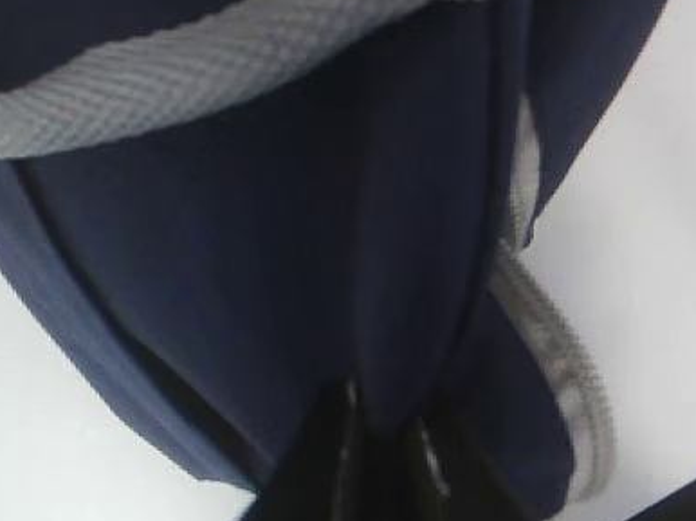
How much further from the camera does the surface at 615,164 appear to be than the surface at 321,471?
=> Something like 0.233 metres.
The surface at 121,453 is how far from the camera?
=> Close to 0.312 metres.
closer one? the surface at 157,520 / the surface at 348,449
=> Should be the surface at 348,449.
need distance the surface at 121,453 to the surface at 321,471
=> I get 0.235 metres.
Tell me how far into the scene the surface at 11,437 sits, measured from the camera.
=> Looks like 0.307 metres.
